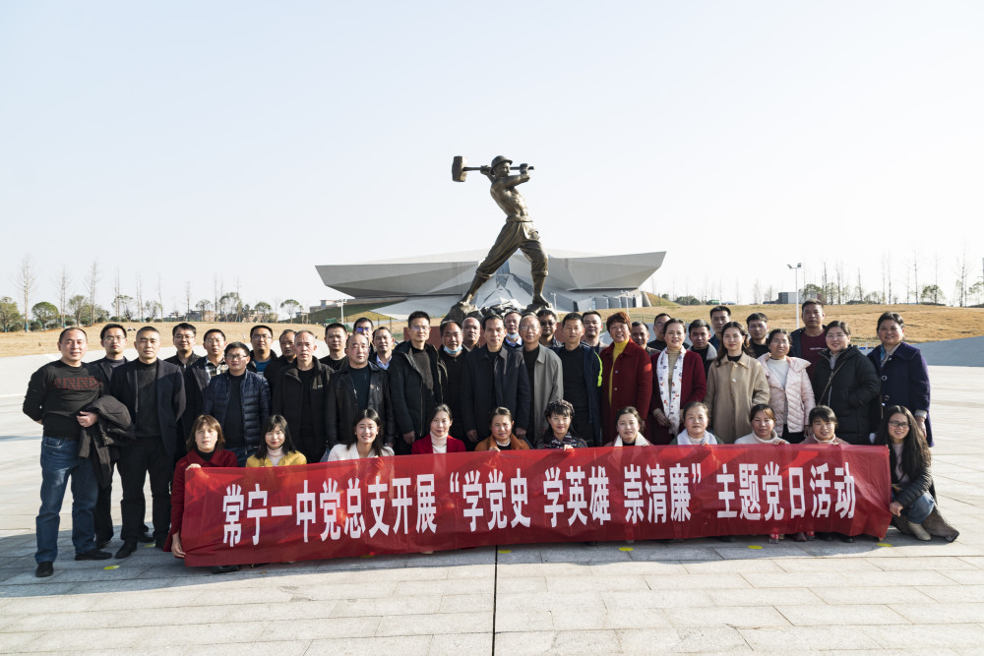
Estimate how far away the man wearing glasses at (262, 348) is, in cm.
479.3
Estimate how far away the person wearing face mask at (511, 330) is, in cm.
484.4
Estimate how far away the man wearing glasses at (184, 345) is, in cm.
471.9
